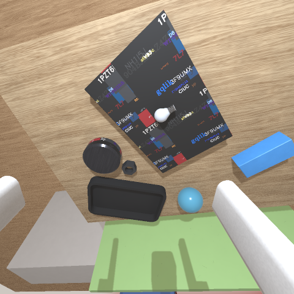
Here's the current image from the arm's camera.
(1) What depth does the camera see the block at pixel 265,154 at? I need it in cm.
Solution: 32.4 centimeters.
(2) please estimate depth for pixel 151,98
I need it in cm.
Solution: 26.5 centimeters.
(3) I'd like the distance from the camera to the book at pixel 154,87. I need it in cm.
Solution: 25.6 centimeters.
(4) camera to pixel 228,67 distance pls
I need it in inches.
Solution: 10.6 inches.
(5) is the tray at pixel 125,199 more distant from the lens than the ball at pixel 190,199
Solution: Yes.
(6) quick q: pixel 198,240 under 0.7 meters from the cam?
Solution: Yes.
